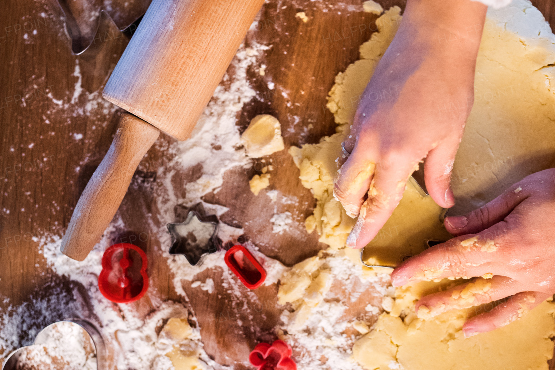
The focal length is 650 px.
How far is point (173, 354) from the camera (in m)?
0.490
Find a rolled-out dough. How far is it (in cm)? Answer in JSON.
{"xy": [434, 357], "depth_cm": 48.3}
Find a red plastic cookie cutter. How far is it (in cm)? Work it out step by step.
Location: (123, 273)
Edge pixels: (121, 301), (126, 243)
Span in pixels = sqrt((126 - 121)^2 + (301 - 243)^2) = 58 px
Actual span: about 4.3 cm
Distance = focal length * actual span / span in pixels = 650 * 4.3 / 58 = 48.2 cm
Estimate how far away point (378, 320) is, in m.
0.490
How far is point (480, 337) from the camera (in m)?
0.485
